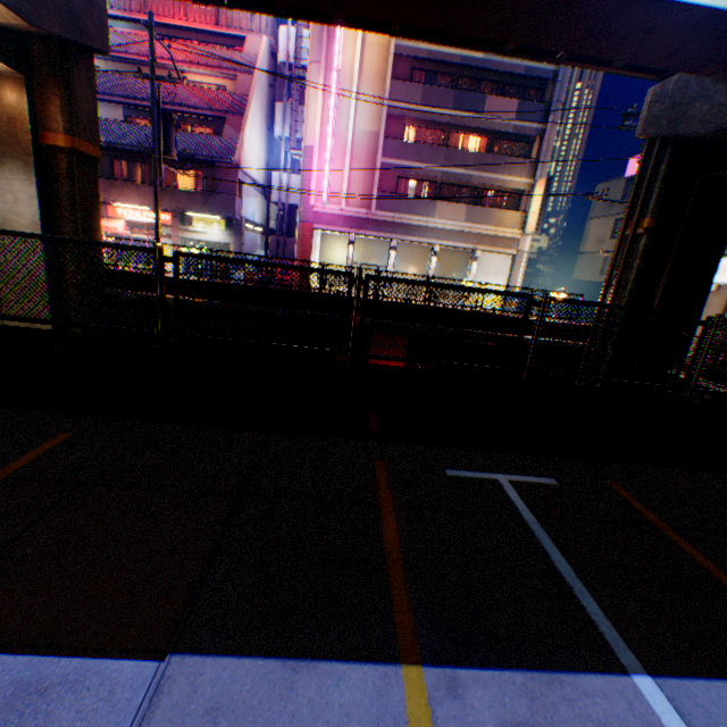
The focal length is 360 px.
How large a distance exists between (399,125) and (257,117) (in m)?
9.89

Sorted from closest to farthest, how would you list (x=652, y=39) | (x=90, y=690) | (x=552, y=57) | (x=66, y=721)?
(x=66, y=721)
(x=90, y=690)
(x=652, y=39)
(x=552, y=57)

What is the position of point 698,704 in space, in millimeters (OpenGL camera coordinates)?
(2038, -2080, -2215)

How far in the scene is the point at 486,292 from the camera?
16.5 ft

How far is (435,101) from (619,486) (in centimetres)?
2502

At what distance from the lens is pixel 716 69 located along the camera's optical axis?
8.57 metres

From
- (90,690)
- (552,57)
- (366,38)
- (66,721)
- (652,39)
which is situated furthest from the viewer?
(366,38)

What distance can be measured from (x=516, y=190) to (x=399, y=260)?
34.9ft

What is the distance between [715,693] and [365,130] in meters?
26.5

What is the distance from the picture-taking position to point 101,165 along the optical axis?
23.1m

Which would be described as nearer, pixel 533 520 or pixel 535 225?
pixel 533 520

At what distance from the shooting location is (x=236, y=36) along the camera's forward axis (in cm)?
2555

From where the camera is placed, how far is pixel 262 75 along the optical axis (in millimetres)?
25453

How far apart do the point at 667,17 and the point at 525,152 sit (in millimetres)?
19852

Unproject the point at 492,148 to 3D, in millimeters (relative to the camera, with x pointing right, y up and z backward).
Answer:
(8745, 14601, -24656)

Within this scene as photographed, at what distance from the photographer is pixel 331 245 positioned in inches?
1246

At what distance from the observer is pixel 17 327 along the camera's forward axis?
16.1 feet

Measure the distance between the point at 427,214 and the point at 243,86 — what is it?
14876 millimetres

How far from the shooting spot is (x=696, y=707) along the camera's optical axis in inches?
86.7

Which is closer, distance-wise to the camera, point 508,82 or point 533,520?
point 533,520

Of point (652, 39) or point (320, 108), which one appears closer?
point (652, 39)

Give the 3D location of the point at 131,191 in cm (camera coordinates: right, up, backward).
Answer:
(-1431, 1060, -2239)

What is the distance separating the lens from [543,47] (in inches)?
336
